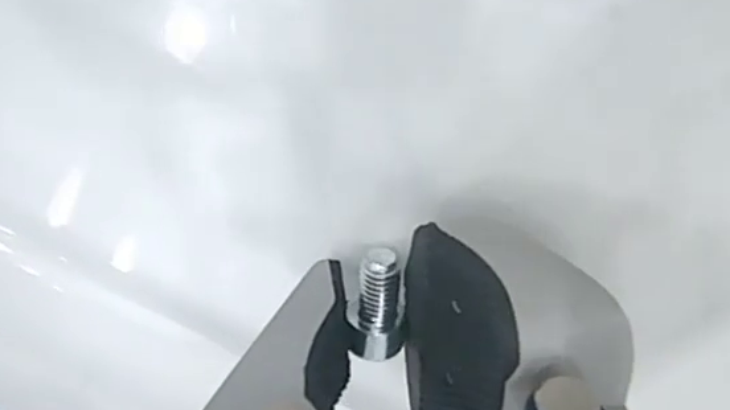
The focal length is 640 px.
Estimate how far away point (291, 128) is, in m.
0.125
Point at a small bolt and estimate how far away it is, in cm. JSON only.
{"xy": [377, 319], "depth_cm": 12.3}
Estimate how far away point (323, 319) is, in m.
0.110
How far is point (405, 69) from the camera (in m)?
0.116
